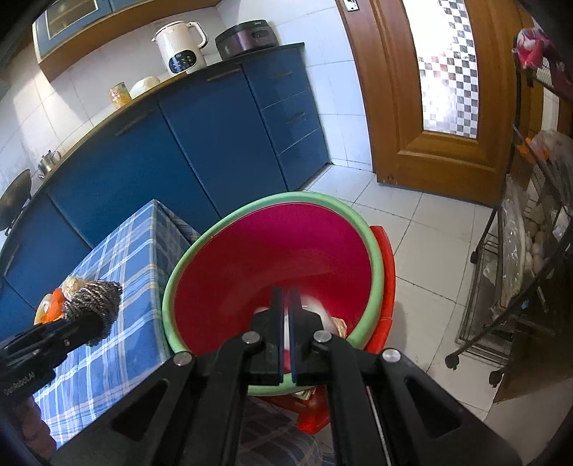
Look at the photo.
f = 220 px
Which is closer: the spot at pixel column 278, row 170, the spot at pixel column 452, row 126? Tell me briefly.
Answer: The spot at pixel column 452, row 126 is the nearer one.
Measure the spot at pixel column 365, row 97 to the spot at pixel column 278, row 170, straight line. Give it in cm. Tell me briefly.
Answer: About 54 cm apart.
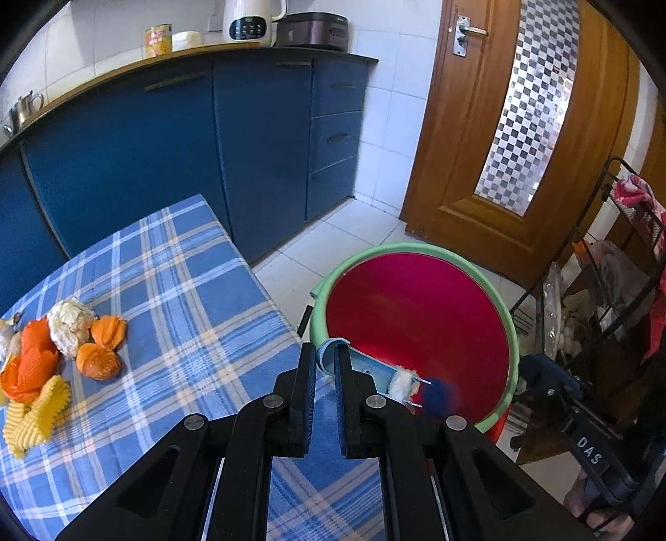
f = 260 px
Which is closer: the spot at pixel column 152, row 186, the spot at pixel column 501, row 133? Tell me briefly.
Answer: The spot at pixel column 152, row 186 is the nearer one.
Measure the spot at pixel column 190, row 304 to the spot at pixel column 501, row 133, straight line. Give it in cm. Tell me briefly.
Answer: About 106 cm apart.
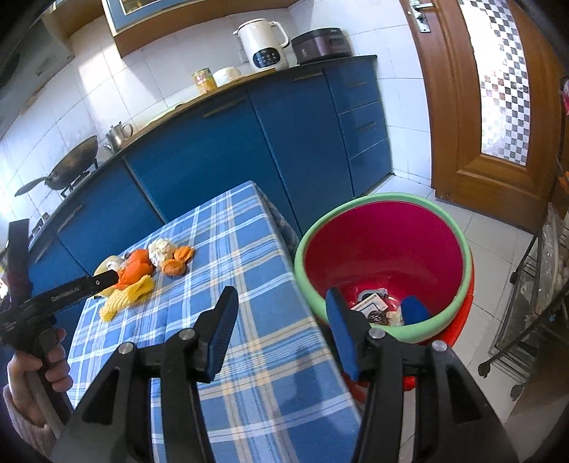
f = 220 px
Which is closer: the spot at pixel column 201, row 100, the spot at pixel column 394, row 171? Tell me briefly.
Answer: The spot at pixel column 201, row 100 is the nearer one.
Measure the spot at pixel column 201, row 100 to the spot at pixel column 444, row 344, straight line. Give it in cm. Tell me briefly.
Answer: About 76 cm apart.
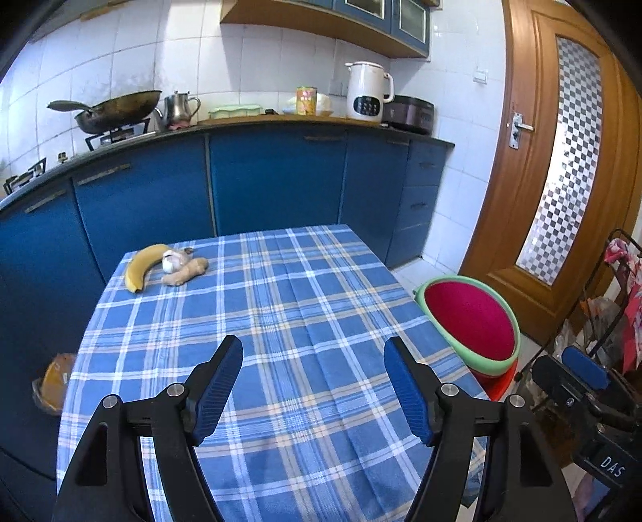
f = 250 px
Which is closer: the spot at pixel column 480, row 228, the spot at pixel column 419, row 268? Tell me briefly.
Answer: The spot at pixel column 480, row 228 is the nearer one.
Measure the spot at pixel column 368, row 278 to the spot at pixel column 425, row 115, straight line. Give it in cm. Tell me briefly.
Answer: About 117 cm apart.
